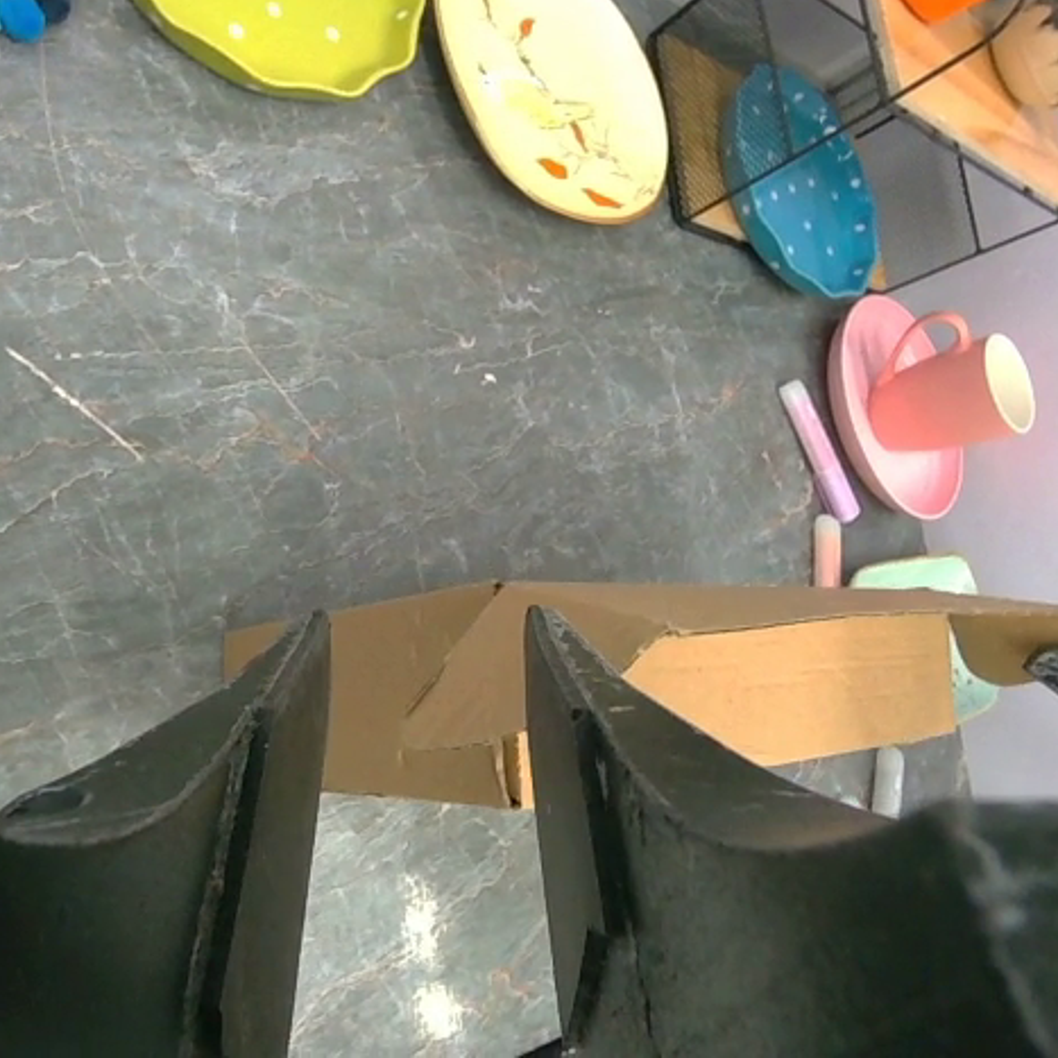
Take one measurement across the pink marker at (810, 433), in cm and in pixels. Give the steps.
Real span ~ 11.6 cm
Edges: (788, 383), (848, 520)
Span in pixels = sqrt((848 - 788)**2 + (520 - 383)**2) = 150 px
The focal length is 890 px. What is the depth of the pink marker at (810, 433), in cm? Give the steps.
Distance from the camera = focal length * real span / span in pixels = 890 * 11.6 / 150 = 68.8 cm
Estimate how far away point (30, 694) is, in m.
0.333
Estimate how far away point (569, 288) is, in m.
0.565
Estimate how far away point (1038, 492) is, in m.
0.753
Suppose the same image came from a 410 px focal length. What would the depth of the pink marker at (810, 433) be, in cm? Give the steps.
Distance from the camera = focal length * real span / span in pixels = 410 * 11.6 / 150 = 31.7 cm
